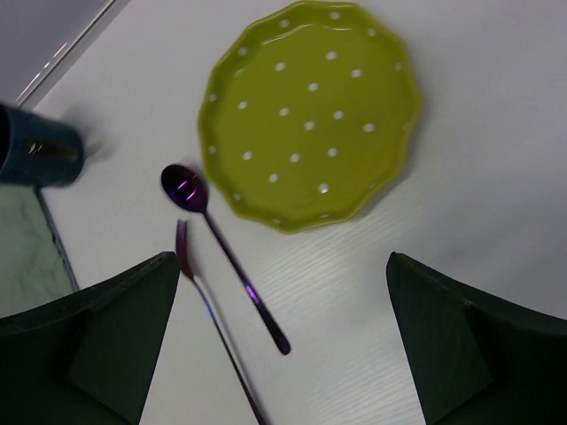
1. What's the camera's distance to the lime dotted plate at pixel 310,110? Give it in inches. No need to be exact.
Its depth is about 12 inches.
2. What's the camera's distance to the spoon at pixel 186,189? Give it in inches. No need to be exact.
Its depth is about 13 inches.
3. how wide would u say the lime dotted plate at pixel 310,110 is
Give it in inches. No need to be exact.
My estimate is 8 inches.
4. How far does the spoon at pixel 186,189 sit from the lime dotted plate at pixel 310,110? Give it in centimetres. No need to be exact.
About 14 centimetres.
